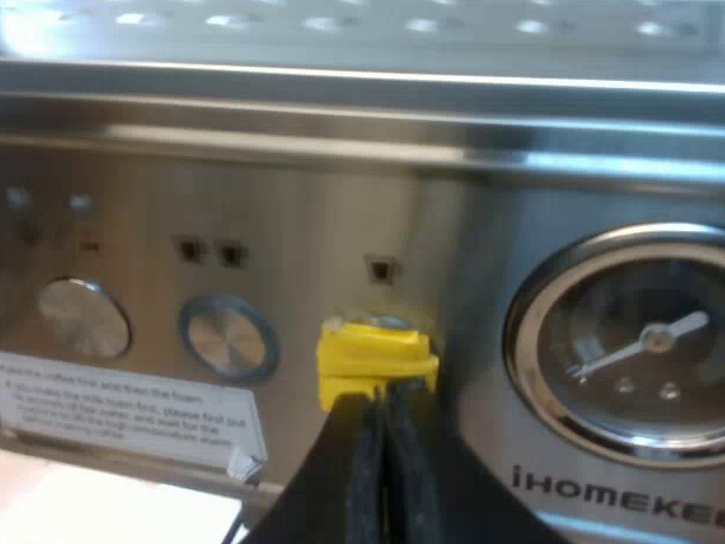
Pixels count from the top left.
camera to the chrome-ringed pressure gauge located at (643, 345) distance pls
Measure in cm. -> 12 centimeters
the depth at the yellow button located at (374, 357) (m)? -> 0.12 meters
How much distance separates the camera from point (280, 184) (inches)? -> 5 inches
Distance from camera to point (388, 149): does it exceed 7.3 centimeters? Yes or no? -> yes
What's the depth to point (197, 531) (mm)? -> 369 millimeters
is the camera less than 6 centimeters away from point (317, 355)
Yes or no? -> no
